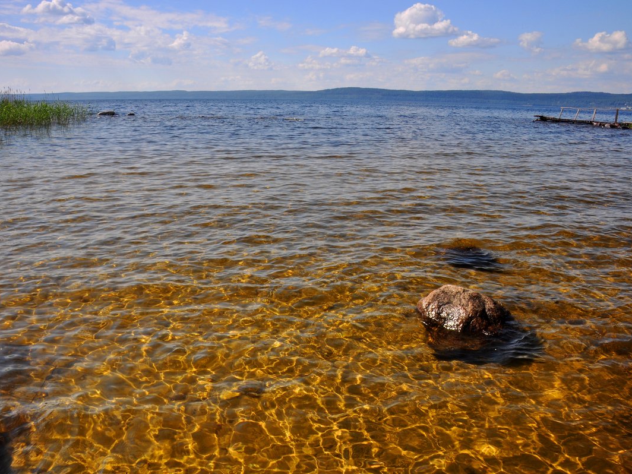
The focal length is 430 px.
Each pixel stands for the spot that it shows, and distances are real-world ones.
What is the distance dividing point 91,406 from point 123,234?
22.2 feet

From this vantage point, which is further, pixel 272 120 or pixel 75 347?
pixel 272 120

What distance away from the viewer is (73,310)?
7.83m

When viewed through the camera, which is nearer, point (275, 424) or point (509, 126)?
point (275, 424)

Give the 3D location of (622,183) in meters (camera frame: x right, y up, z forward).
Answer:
(13.92, 2.41, 19.68)

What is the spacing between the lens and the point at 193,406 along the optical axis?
18.6 ft

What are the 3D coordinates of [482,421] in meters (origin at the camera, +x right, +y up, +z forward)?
(2.16, -2.39, 5.59)

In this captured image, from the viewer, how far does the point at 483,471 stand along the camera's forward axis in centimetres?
486

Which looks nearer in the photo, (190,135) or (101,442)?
(101,442)

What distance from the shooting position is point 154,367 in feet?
21.0

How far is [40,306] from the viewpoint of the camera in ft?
25.9

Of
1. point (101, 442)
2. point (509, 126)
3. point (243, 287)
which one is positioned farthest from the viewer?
point (509, 126)

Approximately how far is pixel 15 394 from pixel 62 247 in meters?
5.62

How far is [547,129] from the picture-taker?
5001cm

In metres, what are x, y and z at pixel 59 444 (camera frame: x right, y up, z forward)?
(-3.04, -2.46, 5.01)

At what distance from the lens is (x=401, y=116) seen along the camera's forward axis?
2792 inches

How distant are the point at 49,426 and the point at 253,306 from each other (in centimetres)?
377

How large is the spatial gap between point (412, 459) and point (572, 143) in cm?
3765

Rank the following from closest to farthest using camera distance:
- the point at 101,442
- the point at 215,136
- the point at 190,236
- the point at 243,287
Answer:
1. the point at 101,442
2. the point at 243,287
3. the point at 190,236
4. the point at 215,136

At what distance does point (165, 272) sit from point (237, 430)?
493 cm

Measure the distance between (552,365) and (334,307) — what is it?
371 cm

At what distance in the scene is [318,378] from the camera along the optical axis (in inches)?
248

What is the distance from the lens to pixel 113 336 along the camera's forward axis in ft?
23.3
